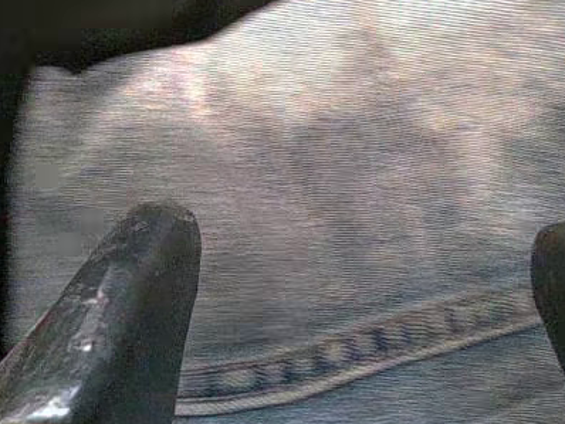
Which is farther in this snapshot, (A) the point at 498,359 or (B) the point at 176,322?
(A) the point at 498,359

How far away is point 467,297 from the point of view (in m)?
0.124

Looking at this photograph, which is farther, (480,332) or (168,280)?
(480,332)

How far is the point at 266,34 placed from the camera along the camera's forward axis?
0.126m

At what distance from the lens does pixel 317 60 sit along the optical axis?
4.79 inches

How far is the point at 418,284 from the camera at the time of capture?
0.419 feet

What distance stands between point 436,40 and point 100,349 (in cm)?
8.4

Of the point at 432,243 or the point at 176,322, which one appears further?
the point at 432,243

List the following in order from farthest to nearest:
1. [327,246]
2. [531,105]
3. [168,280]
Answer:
1. [327,246]
2. [531,105]
3. [168,280]

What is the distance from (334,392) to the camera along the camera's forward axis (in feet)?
0.455

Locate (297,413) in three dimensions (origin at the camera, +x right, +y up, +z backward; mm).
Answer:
(4, -49, -142)

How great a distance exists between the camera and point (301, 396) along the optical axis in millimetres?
141

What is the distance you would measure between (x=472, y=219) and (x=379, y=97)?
0.032 metres

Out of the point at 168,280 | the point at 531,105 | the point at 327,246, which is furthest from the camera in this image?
the point at 327,246

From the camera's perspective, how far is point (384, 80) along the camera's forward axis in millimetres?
118

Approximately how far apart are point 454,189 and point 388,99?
0.023 m

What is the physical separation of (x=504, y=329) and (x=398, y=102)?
5.3 cm

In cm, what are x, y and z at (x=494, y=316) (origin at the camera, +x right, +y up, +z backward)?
(4.6, -2.3, -12.3)

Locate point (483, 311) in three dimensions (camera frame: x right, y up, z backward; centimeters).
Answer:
(4.3, -2.2, -12.4)

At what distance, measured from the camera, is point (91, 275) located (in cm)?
7.3

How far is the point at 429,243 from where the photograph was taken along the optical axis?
12.5 centimetres
